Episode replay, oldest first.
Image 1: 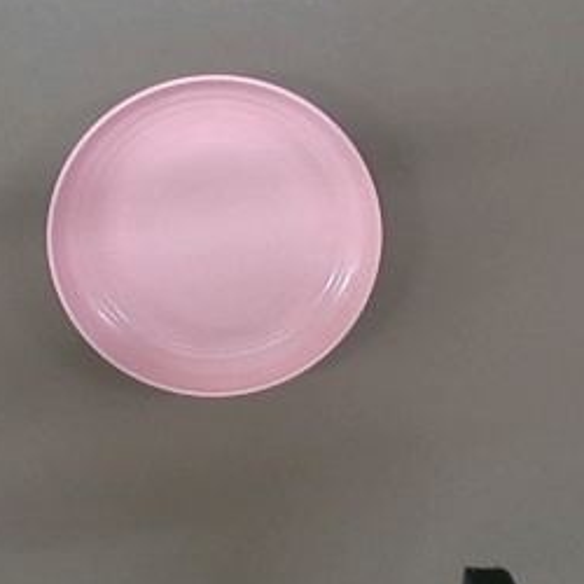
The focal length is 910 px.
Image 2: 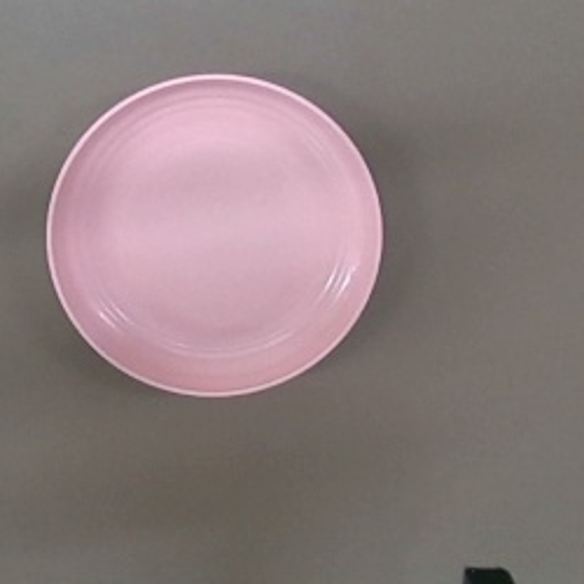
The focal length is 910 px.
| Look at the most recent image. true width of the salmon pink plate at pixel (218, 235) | 19.8 cm. |
